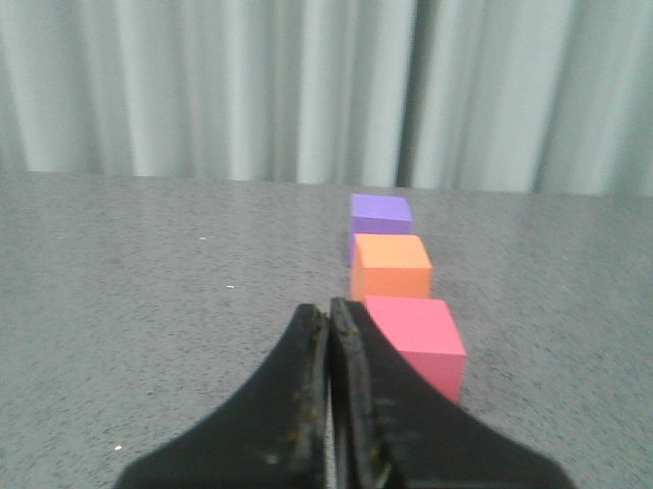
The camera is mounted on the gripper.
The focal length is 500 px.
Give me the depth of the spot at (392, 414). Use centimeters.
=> 7.1
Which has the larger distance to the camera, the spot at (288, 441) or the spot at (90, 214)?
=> spot at (90, 214)
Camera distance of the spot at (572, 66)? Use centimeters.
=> 72.8
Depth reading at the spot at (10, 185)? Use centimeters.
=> 65.6
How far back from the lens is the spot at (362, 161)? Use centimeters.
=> 74.9
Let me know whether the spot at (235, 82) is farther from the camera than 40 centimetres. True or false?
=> true
